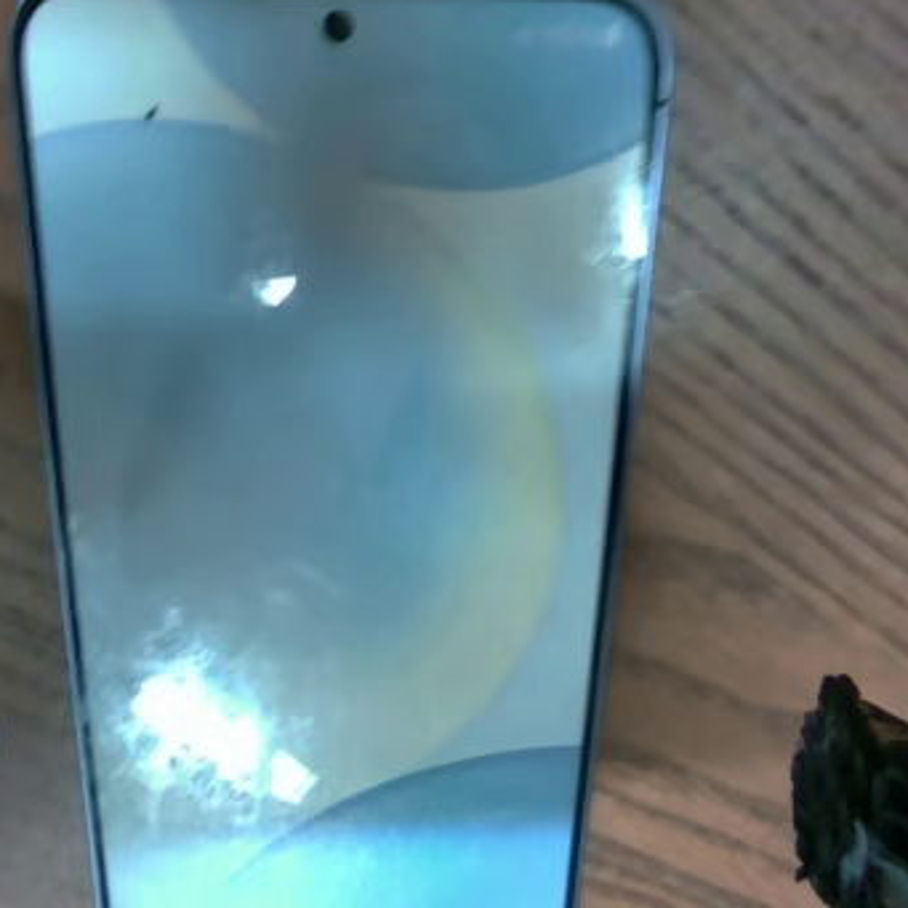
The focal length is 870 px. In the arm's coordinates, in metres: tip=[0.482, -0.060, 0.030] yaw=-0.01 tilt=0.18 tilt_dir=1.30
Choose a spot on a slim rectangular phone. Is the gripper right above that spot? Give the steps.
Slim rectangular phone: pixel (342, 166)
Where the gripper would land: (386, 613)
Offset right in the picture ≈ -0.005 m
Offset up in the picture ≈ 0.061 m
Picture right, in the arm's axes = (cos(yaw), sin(yaw)) = (cos(-0.01), sin(-0.01)) = (1.000, -0.010)
Picture up, in the arm's axes = (-sin(yaw), cos(yaw)) = (0.010, 1.000)
Move = offset right × picture right + offset up × picture up = -0.005 × (1.000, -0.010) + 0.061 × (0.010, 1.000) = (-0.004, 0.061) m
New position = tip + move = (0.482, -0.060) + (-0.004, 0.061) = (0.478, 0.001) m
Length of the move = √((-0.004)² + 0.061²) = 0.061 m
Lined up (within 0.02 m)? 0.061 ≥ 0.02, so no
